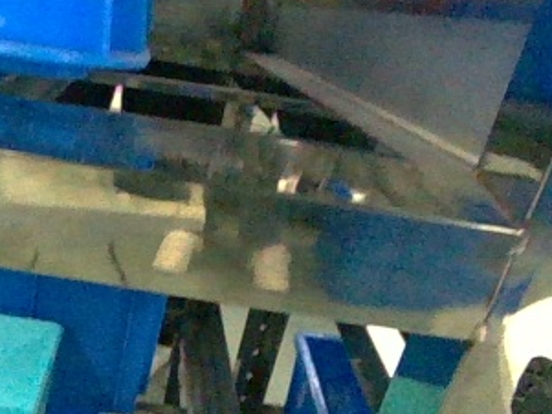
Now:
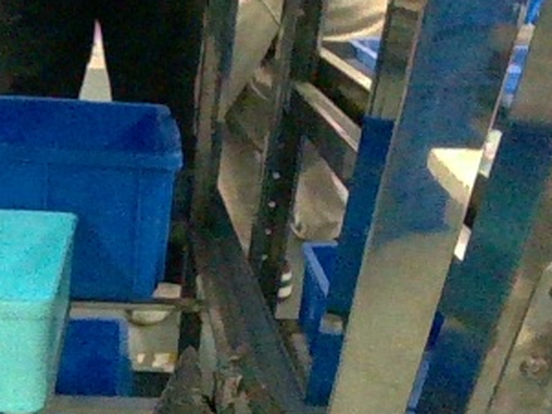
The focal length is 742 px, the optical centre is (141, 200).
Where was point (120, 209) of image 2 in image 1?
[108, 322]
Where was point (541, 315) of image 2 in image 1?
out of view
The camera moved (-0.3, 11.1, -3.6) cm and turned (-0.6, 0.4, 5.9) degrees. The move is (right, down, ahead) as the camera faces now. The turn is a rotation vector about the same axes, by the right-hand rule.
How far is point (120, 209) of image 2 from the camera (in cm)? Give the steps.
In image 1: (108, 322)
Lens distortion: small
With the camera's turn undone = (108, 322) rotated by (0.6, -0.4, -5.9) degrees = (115, 317)
Parallax in y = 317 - 209 = 108 px
Pixels from centre = 317 - 200 = 117 px
Depth = (focal length * move down - pixels from centre * move ahead) / parallax = (742 * 11.1 - 117 * (-3.6)) / 108 = (8236.2 - (-421.2)) / 108 = 8657.4 / 108 = 80.2 cm
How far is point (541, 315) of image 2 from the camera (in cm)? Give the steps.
In image 1: out of view, so can't triangulate
Depth by eye ≈ 35.1 cm
